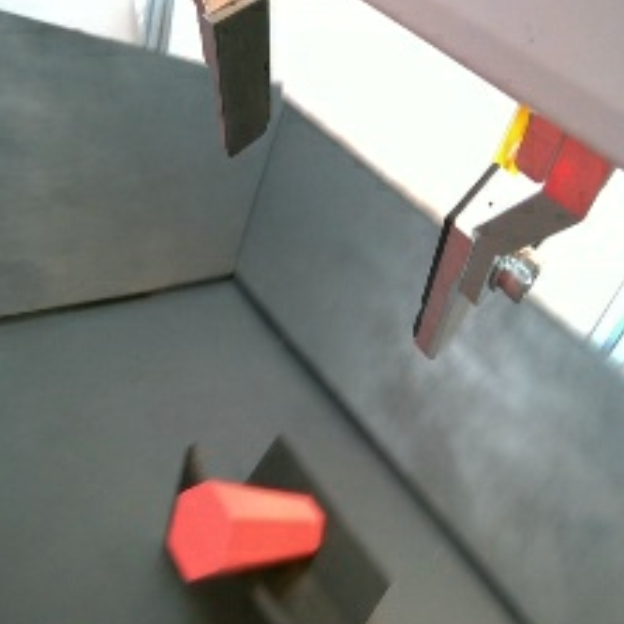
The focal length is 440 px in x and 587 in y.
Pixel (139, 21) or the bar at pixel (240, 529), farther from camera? pixel (139, 21)
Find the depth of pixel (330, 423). about 46.0 cm
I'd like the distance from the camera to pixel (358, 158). about 58.7 cm
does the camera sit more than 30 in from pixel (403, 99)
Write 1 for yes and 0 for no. 0
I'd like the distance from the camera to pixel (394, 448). about 44.7 cm
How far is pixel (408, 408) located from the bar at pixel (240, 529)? about 28.6 cm
